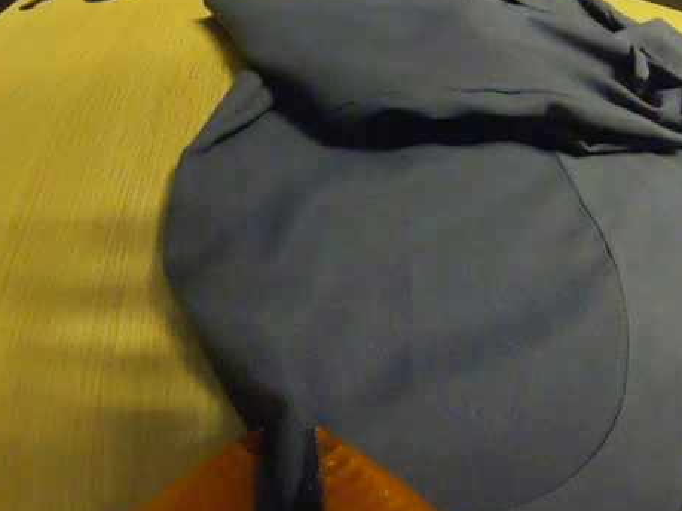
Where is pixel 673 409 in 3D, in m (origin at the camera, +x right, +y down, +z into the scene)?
(0.137, 0.071, 0.149)

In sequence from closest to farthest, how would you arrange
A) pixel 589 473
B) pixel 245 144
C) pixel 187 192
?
pixel 589 473
pixel 187 192
pixel 245 144

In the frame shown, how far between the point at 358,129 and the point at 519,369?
147mm

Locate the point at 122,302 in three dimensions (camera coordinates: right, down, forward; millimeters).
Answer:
(-84, 21, 169)

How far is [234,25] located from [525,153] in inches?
8.44

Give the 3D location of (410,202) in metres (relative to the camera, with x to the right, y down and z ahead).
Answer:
(0.032, -0.027, 0.210)

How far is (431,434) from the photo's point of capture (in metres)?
0.14

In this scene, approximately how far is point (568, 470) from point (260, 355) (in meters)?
0.12

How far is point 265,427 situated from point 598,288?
15.0 centimetres

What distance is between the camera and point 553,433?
0.14m

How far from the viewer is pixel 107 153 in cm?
22.4

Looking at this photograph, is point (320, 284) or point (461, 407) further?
point (320, 284)

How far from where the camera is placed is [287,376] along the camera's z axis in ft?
0.50

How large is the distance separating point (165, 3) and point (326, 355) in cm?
41.2

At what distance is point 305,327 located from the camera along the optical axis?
16.7 centimetres

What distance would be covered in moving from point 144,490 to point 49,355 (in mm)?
68

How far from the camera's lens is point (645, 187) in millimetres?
230

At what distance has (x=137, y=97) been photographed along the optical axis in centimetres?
26.0

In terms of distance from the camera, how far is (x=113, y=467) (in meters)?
0.13

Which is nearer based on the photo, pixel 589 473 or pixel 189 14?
pixel 589 473

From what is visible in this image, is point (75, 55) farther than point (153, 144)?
Yes

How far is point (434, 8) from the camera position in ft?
0.91

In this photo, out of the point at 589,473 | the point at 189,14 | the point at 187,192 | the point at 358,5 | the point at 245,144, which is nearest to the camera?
the point at 589,473
